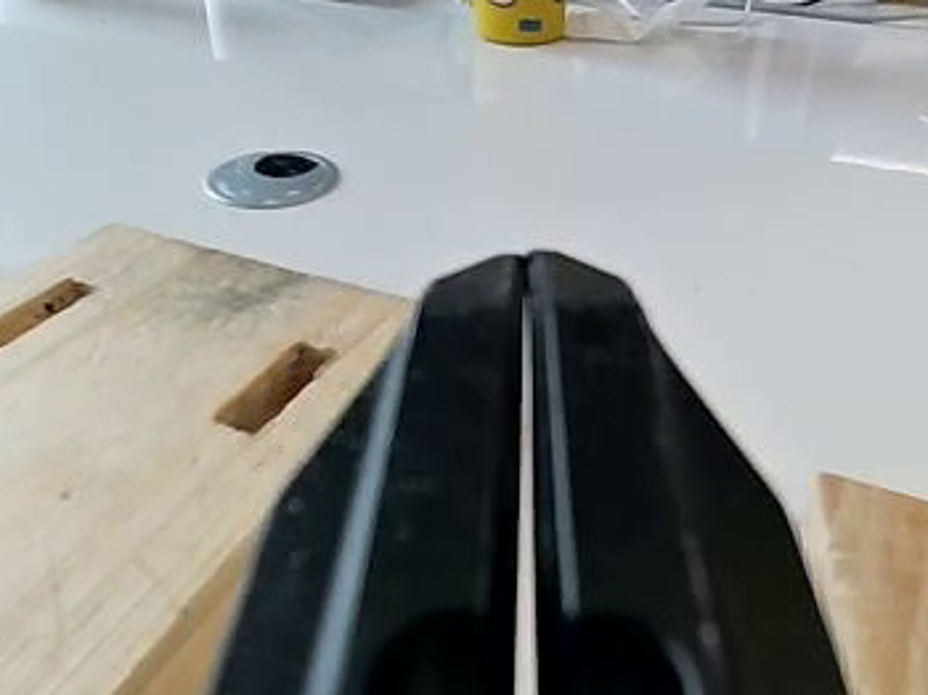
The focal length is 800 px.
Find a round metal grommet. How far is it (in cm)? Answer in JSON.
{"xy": [263, 179], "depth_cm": 36.3}
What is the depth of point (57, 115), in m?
0.432
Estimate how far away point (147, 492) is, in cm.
17.7
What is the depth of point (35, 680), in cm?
14.0
